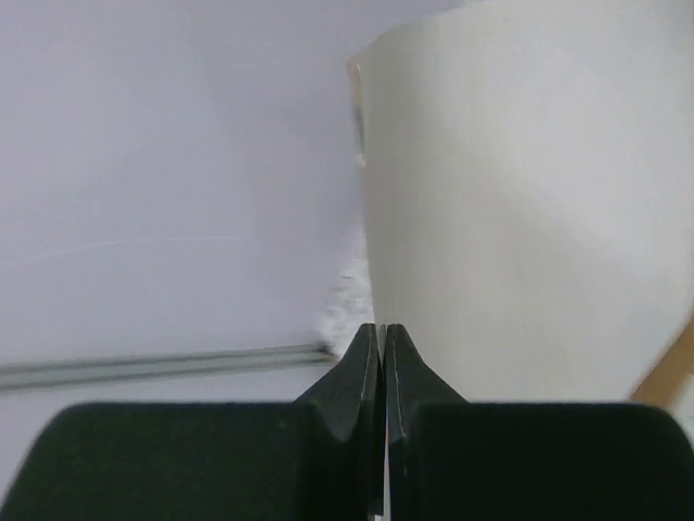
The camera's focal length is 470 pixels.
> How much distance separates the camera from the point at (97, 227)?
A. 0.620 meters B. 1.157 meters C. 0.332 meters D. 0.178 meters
A
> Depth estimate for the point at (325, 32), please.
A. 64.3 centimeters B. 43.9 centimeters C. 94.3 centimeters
A
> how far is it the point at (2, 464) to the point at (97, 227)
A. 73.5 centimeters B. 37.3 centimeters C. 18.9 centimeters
B
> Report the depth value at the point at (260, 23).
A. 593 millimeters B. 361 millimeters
A
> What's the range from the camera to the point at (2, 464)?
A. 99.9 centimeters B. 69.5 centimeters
B
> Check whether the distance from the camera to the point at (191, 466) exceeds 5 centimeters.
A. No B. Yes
A
